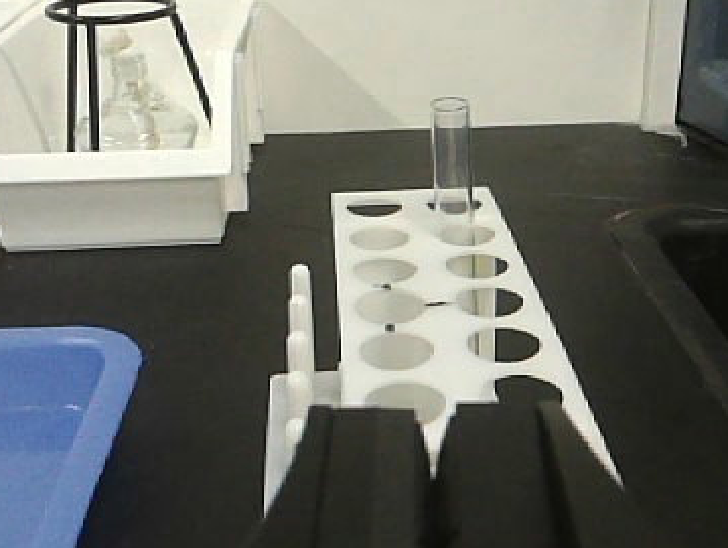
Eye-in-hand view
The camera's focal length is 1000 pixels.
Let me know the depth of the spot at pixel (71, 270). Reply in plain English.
Somewhere near 23.5 in.
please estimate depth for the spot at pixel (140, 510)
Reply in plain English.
Maybe 15.8 in.
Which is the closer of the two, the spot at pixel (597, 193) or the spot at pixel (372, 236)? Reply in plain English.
The spot at pixel (372, 236) sits closer.
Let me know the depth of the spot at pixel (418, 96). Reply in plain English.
I'd estimate 31.7 in.
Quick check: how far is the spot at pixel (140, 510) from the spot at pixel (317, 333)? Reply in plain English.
Close to 5.8 in.
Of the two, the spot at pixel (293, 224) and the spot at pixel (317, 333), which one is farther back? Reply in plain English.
the spot at pixel (293, 224)
